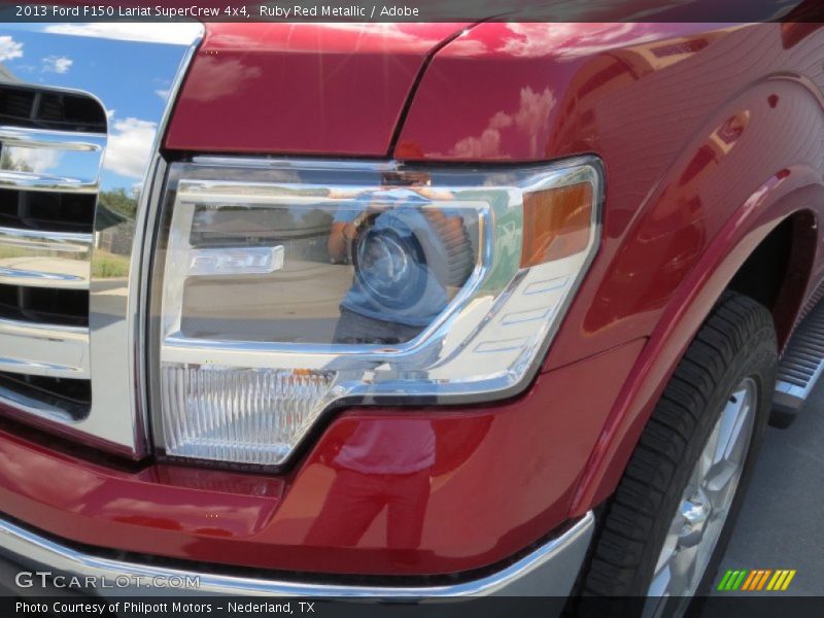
Is the headlight lens at (353, 292) nearer to the point the photo was taken from than the chrome alloy wheel? Reply YES or NO. -> YES.
Can you tell if the amber turn signal lens at (556, 222) is more than 2.9 meters away from the camera? Reply YES or NO. -> NO.
Report the depth value at point (598, 417). Reply in plain English. -> Somewhere near 1.62 meters.
From where this photo was taken, how far away is point (624, 60)? Reply in plain English. -> Roughly 1.56 meters.
